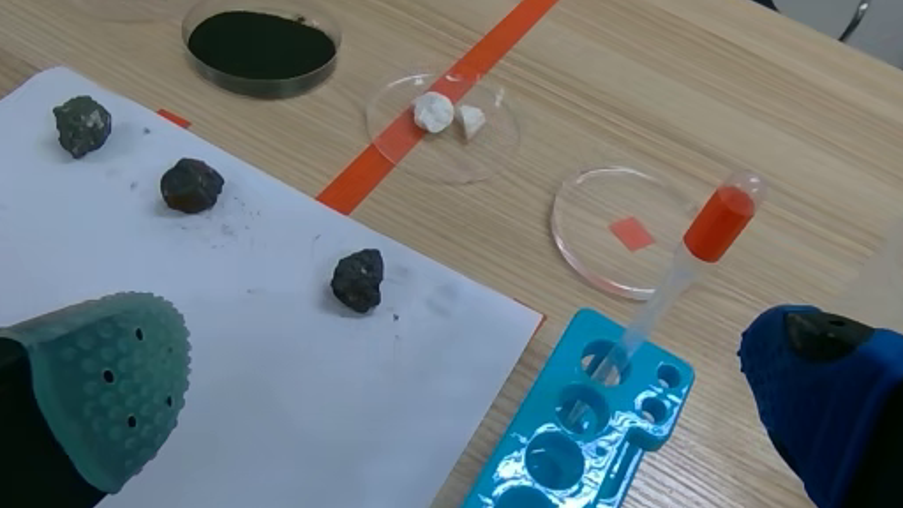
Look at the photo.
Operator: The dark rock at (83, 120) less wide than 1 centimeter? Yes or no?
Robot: No.
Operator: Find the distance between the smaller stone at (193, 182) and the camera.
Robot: I'd say 32.3 centimeters.
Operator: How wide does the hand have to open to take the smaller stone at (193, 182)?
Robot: Close to 2.6 centimeters.
